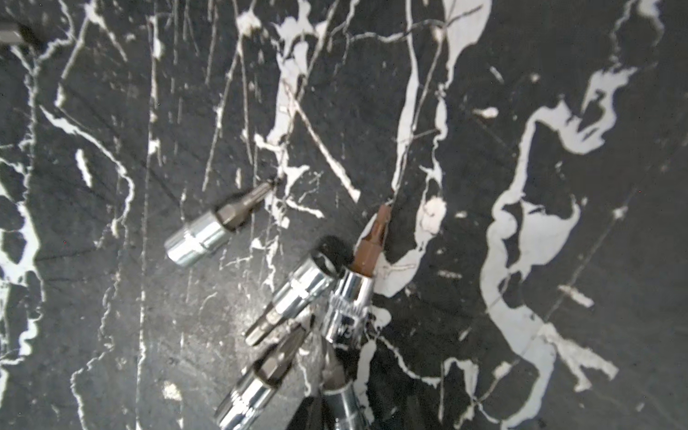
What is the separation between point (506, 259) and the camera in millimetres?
87

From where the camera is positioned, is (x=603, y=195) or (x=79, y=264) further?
(x=79, y=264)

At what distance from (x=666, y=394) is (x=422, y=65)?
0.114 meters

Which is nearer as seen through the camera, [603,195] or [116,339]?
[603,195]

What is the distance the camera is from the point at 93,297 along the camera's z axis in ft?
0.362

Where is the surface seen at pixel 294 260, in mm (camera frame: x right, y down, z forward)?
(-15, 14, 98)

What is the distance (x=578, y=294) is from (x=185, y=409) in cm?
13.2

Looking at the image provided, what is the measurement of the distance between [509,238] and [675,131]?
5.0 centimetres

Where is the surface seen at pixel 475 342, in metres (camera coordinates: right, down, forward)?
(0.040, 0.036, 0.090)

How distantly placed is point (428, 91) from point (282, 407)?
104mm

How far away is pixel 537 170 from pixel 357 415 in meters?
0.088

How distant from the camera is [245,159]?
0.099 m

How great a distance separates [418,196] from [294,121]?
0.138 feet

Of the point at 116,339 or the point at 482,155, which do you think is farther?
the point at 116,339

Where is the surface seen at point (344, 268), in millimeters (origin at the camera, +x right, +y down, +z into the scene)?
(0, 15, 94)

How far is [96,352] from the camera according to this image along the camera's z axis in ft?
0.366

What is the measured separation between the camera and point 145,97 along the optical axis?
103 mm

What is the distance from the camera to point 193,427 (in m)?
0.107

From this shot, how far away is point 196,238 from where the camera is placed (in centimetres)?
9.3

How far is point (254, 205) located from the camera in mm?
95

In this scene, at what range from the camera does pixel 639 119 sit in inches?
3.13
